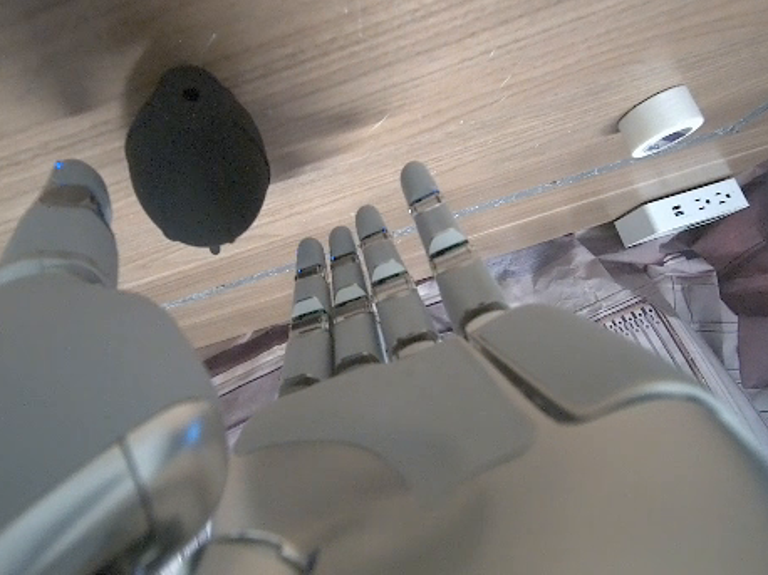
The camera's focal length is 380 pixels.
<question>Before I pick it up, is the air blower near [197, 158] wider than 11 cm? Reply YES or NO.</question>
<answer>NO</answer>
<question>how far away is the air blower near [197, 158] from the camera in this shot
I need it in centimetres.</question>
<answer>12.8 cm</answer>
